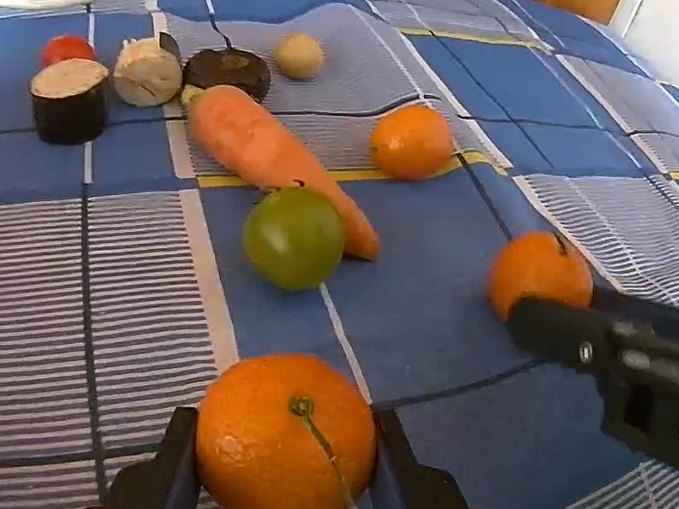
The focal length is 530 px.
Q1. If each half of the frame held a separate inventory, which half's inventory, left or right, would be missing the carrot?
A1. right

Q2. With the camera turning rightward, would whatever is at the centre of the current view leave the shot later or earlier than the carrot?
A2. later

